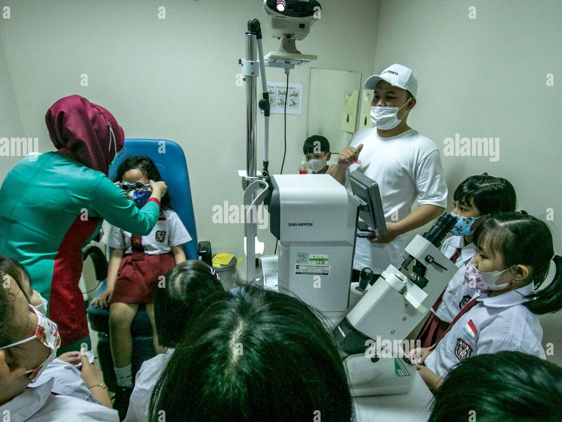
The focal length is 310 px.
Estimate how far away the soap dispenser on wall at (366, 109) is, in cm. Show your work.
Edge pixels: (366, 90), (365, 127)
Physical size ~ 28.8 cm
Size in the image = sqrt((366 - 365)**2 + (127 - 90)**2) = 37 px
Distance = focal length * physical size / size in the image = 310 * 28.8 / 37 = 241.3 cm
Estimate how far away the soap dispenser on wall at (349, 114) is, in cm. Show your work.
Edge pixels: (354, 90), (349, 133)
Physical size ~ 33.8 cm
Size in the image = sqrt((354 - 349)**2 + (133 - 90)**2) = 43 px
Distance = focal length * physical size / size in the image = 310 * 33.8 / 43 = 243.7 cm
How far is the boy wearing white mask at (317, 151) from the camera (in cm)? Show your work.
Edge pixels: (317, 135), (317, 173)
Physical size ~ 29.2 cm
Size in the image = 173 - 135 = 38 px
Distance = focal length * physical size / size in the image = 310 * 29.2 / 38 = 238.2 cm
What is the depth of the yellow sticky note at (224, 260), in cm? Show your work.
Edge pixels: (212, 261), (236, 259)
Physical size ~ 19.3 cm
Size in the image = sqrt((236 - 212)**2 + (261 - 259)**2) = 24 px
Distance = focal length * physical size / size in the image = 310 * 19.3 / 24 = 249.3 cm
